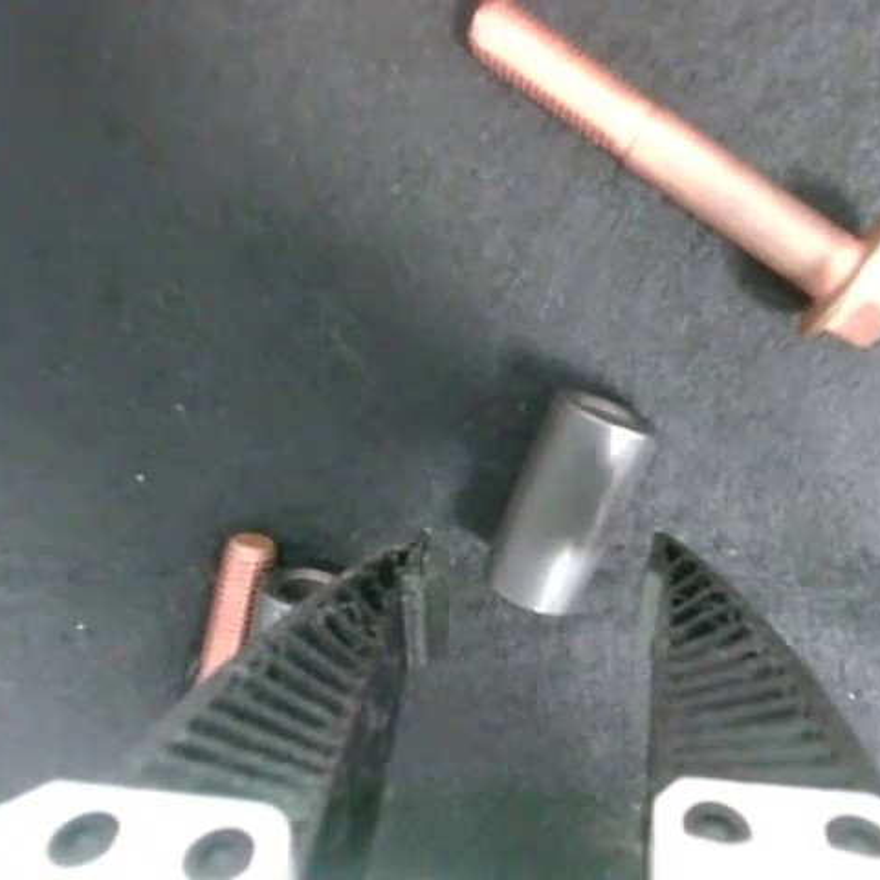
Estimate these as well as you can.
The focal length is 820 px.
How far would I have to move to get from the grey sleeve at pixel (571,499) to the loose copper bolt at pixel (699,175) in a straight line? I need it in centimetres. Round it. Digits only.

5

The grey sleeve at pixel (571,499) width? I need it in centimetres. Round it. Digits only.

2

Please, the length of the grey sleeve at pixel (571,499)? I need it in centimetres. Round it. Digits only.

4

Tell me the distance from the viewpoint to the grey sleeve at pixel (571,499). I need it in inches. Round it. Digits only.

5

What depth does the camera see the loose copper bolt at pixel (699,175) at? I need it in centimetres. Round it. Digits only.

12

